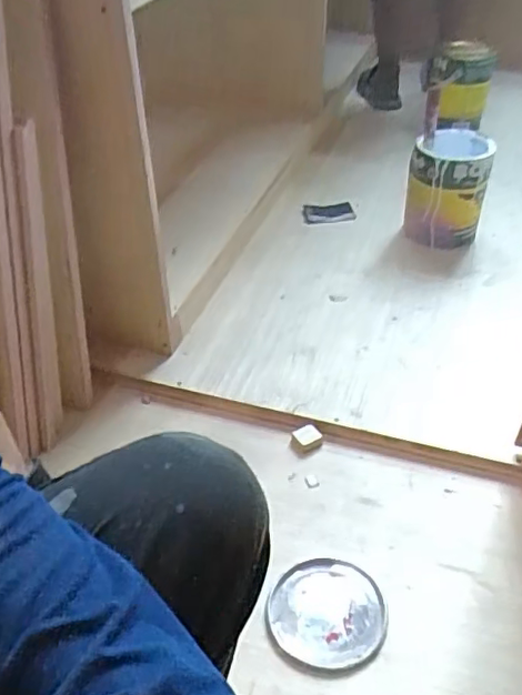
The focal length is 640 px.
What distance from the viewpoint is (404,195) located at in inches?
49.88

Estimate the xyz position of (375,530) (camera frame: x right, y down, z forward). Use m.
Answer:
(0.157, 0.249, 0.850)

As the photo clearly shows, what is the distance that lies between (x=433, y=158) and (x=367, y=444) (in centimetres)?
57.4

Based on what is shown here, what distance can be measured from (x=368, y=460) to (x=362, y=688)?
1.066ft

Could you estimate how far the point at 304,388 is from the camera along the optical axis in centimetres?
100.6

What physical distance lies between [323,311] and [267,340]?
0.12m

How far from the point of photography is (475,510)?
2.833 ft

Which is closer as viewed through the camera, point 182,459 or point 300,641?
point 182,459

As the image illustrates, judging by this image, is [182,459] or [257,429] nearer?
[182,459]

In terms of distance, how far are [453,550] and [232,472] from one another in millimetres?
520

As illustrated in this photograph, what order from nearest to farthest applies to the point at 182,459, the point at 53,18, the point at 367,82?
the point at 182,459 < the point at 53,18 < the point at 367,82

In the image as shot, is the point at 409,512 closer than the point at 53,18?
No

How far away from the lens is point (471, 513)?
0.86m

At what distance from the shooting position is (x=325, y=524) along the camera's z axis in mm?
856

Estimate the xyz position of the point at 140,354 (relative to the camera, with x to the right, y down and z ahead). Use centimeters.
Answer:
(-19.5, 1.3, 104.9)

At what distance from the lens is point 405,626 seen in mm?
756

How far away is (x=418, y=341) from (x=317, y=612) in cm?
50.8

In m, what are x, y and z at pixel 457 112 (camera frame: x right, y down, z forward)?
(0.491, -0.584, 1.628)

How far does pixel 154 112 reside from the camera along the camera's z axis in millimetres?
1213

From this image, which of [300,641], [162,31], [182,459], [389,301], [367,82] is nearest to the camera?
[182,459]

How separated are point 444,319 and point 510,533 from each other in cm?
43.3

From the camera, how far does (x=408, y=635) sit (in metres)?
0.75

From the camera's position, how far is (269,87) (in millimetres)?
1045
